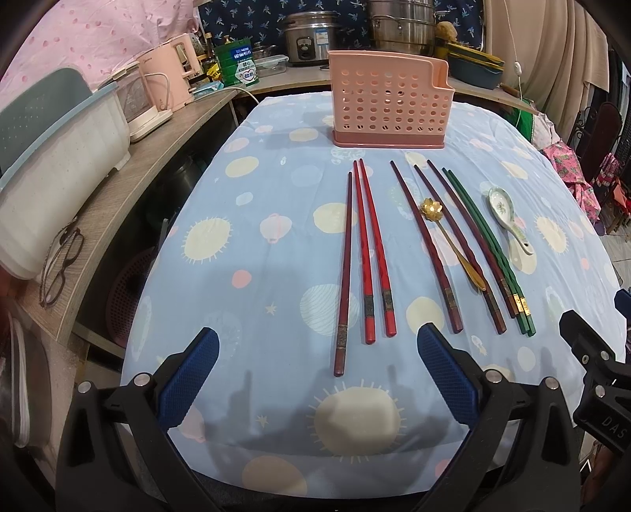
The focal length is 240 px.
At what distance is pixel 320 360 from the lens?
170 mm

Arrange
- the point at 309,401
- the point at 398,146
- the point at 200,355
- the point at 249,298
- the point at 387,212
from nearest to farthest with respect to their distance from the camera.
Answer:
the point at 200,355 < the point at 309,401 < the point at 249,298 < the point at 387,212 < the point at 398,146

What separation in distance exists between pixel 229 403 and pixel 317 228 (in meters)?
0.184

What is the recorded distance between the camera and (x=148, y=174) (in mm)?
303

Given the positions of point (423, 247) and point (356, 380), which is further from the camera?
point (423, 247)

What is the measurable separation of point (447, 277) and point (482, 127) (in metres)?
0.447

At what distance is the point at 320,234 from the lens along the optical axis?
0.794ft

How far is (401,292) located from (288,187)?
0.185m

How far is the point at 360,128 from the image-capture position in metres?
0.316

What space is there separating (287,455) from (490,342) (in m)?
0.183

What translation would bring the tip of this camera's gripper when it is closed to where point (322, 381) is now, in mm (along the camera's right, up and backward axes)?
(5, -57, -30)

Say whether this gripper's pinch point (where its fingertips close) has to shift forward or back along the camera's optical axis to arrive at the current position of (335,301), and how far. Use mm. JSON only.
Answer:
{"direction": "forward", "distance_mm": 68}

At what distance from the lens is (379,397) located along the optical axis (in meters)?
0.148

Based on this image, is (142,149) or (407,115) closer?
(407,115)

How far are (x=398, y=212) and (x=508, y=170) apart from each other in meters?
0.249

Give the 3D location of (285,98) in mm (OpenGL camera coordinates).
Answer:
(-77, 396, -517)

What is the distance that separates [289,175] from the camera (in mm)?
308

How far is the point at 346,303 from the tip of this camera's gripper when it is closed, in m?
0.070

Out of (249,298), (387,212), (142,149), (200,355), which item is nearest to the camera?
(200,355)

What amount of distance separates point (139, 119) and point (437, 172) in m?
0.695

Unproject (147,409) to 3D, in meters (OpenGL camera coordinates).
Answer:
(-0.050, -0.046, -0.048)

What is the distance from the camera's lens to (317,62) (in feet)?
2.463

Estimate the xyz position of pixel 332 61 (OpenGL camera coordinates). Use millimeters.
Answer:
(21, 249, -237)

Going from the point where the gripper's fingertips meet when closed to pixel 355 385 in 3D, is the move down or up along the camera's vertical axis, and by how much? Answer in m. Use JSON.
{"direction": "down", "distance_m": 0.060}

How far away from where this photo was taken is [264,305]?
20.2cm

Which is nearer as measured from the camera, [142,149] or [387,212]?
[387,212]

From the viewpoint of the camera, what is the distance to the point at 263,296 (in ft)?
0.680
